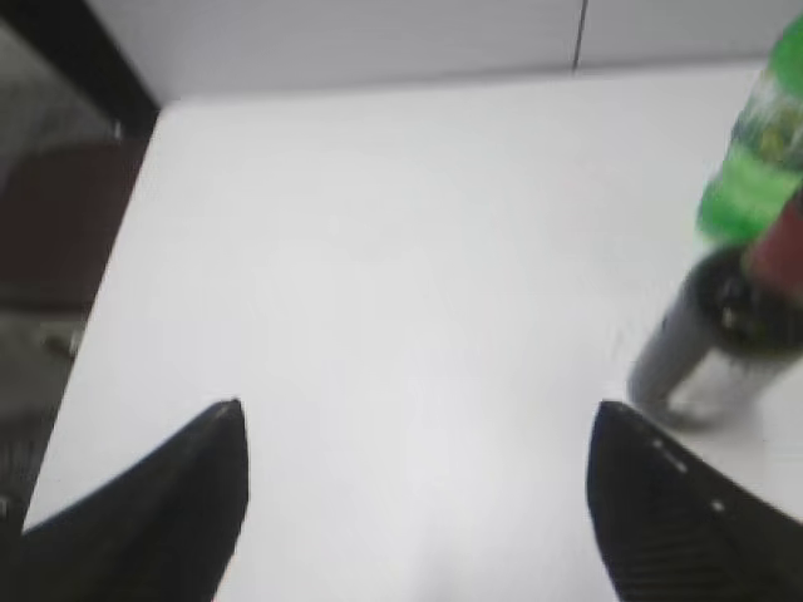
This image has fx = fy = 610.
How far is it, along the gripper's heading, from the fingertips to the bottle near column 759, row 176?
24.9 cm.
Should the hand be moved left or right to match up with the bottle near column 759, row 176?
I'd say right.
